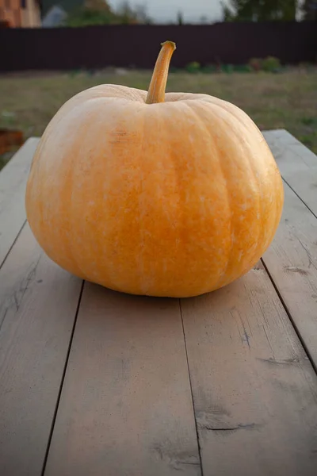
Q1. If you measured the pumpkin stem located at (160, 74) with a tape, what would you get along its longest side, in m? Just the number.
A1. 0.091

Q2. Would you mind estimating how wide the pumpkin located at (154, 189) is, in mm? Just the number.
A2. 340

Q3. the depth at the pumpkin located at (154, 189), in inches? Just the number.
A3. 42.6

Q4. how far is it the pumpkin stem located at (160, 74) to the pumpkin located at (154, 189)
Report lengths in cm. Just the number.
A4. 18.7

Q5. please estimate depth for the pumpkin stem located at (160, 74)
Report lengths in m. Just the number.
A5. 1.168

